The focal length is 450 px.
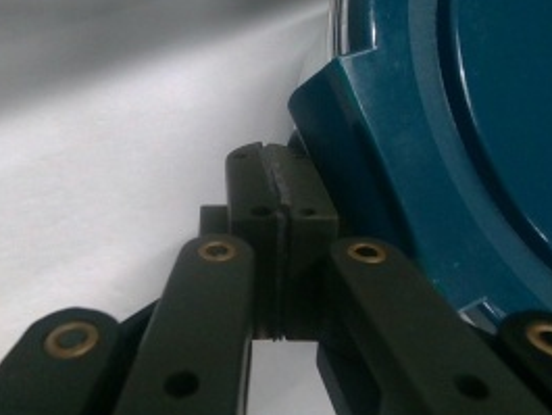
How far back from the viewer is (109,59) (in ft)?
0.441

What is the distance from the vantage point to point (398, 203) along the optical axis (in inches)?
3.60

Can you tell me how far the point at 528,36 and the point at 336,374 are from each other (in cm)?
8.7

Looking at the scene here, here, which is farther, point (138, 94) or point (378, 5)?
point (138, 94)

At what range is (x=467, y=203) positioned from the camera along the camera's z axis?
0.318 ft

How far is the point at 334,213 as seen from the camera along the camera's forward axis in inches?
3.35

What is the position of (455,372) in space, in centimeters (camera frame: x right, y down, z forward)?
(2.1, 1.9, 5.6)

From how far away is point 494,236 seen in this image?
9.8cm

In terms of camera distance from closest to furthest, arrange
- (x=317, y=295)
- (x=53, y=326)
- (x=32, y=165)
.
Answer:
(x=53, y=326) → (x=317, y=295) → (x=32, y=165)

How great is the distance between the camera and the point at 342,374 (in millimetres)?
77

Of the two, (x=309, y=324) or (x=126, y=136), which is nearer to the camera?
(x=309, y=324)

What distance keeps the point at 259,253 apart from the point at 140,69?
8.4cm

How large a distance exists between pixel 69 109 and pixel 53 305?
0.056 metres

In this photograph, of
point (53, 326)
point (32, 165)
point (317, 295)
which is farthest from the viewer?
point (32, 165)

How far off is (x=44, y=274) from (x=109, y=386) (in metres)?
0.072

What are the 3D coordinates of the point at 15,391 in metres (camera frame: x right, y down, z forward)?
(-0.030, 0.021, 0.050)

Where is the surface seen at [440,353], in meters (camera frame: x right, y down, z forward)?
(0.020, 0.018, 0.059)

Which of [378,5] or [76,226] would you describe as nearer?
[378,5]

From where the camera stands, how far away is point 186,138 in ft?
0.456

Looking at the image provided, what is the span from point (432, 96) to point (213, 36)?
0.264ft

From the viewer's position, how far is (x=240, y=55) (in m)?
0.151

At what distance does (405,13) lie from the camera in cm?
9.8

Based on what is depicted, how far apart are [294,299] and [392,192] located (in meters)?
0.029
